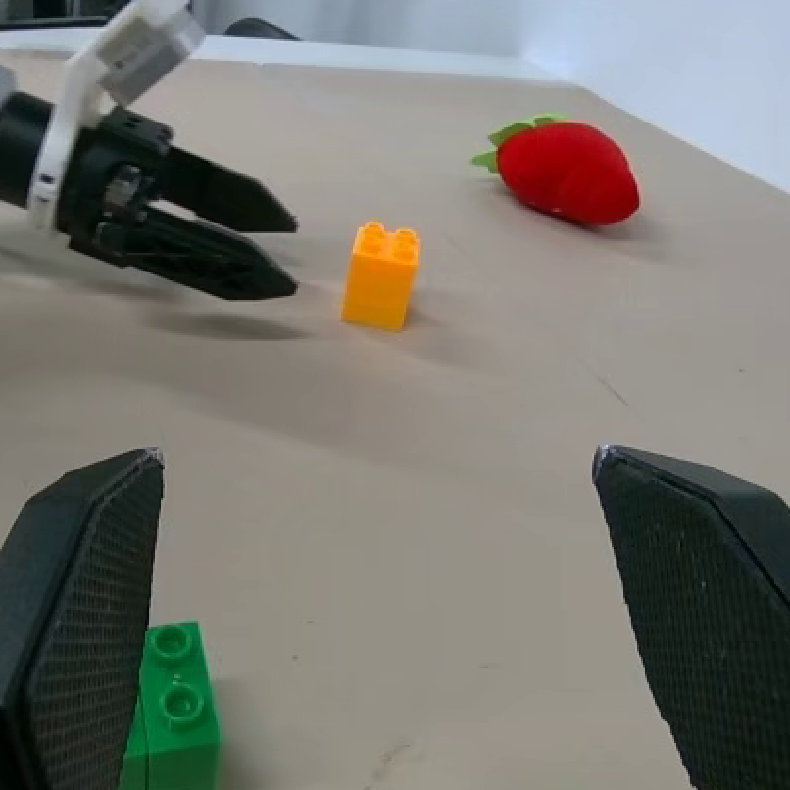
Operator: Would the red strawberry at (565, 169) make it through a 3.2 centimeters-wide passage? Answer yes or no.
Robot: no
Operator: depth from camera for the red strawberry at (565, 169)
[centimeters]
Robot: 48.8 centimeters
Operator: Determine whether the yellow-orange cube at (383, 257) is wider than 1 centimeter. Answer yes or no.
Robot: yes
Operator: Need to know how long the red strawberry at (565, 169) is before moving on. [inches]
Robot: 3.7 inches
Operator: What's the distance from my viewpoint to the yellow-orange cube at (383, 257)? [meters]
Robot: 0.350 meters
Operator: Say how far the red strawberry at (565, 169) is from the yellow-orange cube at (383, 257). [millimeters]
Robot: 205 millimeters
